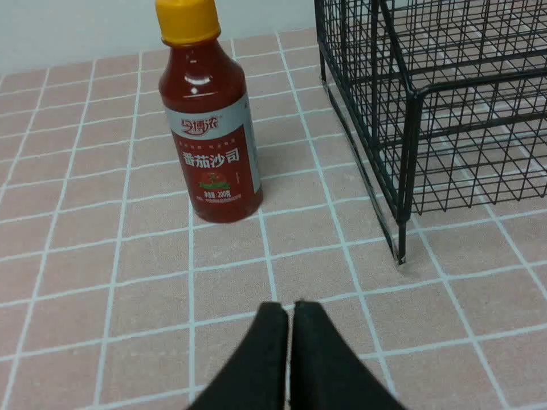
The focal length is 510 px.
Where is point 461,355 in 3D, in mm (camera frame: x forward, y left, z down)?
(252, -93, 74)

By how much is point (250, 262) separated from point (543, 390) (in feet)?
0.542

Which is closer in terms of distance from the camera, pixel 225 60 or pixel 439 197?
pixel 225 60

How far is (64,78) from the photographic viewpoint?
518 millimetres

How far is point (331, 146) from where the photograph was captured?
39.1 centimetres

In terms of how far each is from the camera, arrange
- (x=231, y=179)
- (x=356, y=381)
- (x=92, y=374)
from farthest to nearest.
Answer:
(x=231, y=179) > (x=92, y=374) > (x=356, y=381)

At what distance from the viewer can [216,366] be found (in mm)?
261

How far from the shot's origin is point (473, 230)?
1.026ft

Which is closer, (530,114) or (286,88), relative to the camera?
(530,114)

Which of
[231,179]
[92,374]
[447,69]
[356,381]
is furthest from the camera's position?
[447,69]

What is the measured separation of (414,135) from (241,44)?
352 mm

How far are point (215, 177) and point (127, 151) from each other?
134mm

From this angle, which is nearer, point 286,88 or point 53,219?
point 53,219

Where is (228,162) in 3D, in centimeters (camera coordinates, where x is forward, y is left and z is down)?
(30.3, 2.7, -2.5)

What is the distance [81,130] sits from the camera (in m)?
0.444

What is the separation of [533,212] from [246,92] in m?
0.191

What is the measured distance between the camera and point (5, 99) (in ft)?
1.630

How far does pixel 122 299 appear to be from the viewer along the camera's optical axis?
0.300m

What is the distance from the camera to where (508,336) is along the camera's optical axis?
257 millimetres

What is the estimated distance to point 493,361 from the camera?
248mm

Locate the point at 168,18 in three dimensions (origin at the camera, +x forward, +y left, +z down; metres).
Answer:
(0.255, 0.051, -0.092)

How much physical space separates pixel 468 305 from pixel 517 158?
0.138 m

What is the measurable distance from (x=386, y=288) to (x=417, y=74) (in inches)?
9.48
